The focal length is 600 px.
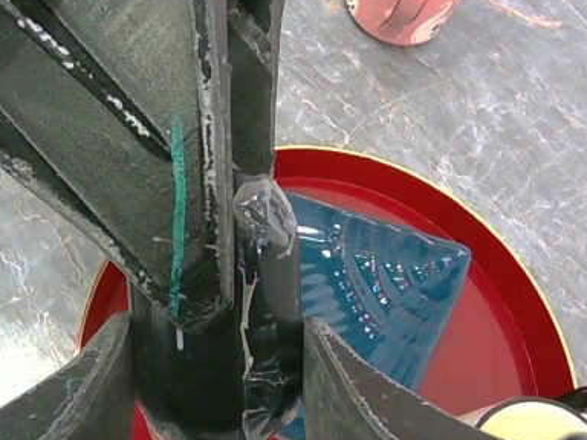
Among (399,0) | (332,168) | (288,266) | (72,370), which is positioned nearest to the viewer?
(72,370)

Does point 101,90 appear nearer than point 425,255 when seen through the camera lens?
Yes

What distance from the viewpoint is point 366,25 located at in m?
0.499

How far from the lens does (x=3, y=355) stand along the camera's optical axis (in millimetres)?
318

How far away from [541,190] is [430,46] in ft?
0.494

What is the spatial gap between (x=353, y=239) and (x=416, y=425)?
0.296m

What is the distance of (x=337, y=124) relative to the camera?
458 millimetres

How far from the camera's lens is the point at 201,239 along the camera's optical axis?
0.370ft

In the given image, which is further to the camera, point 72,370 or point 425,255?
point 425,255

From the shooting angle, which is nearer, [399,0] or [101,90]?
[101,90]

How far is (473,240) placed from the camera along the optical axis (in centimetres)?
42.5

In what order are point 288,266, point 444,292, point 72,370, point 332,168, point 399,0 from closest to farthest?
point 72,370
point 288,266
point 444,292
point 332,168
point 399,0

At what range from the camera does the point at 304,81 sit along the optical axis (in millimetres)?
470

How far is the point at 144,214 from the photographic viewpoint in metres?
0.113

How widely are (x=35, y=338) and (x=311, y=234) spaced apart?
174 millimetres

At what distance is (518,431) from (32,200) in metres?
0.304

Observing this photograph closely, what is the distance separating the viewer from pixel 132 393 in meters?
0.128

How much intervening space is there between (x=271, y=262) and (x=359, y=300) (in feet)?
0.789

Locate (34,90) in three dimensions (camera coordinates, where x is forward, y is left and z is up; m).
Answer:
(0.110, 0.049, 0.025)

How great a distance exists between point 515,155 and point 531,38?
0.448 ft

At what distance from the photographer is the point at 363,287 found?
0.370 metres

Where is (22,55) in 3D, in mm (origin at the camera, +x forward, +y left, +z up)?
(108, 51, 31)

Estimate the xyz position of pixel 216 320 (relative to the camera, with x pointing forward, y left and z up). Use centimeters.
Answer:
(12.3, 1.6, -2.1)
